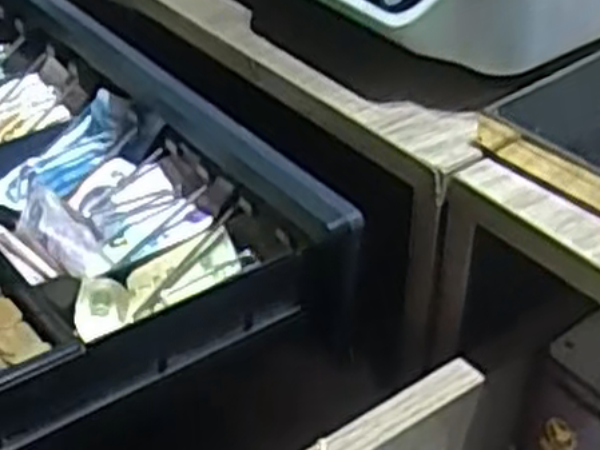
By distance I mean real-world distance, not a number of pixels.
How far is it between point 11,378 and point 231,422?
0.371ft

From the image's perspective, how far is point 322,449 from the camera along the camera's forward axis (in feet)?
1.317

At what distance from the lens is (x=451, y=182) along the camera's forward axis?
0.415m

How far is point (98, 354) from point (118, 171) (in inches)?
6.35

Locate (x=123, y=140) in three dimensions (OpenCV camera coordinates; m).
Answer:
(-0.104, -0.049, 0.584)

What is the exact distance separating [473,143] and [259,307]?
0.123 metres

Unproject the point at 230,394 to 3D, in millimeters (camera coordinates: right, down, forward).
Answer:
(-32, 79, 464)

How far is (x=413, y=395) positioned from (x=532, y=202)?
93 millimetres

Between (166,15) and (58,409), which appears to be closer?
(58,409)

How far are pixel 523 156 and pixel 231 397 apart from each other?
0.169m

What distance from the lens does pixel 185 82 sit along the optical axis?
1.838 ft

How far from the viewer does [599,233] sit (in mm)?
380

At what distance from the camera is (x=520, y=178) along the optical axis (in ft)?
1.350

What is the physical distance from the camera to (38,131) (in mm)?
615

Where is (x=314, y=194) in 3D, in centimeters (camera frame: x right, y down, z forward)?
(0.7, -1.4, 47.6)

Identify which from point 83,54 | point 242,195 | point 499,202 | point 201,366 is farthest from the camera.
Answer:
point 83,54

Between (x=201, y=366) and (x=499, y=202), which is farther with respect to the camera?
(x=201, y=366)

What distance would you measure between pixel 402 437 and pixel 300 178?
0.140m

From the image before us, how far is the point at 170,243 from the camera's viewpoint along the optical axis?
0.522 meters

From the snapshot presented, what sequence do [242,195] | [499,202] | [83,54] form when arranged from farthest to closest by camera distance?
[83,54]
[242,195]
[499,202]

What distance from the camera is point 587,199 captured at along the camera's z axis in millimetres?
400

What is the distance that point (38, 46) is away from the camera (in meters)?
0.677

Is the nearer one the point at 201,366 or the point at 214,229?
the point at 201,366
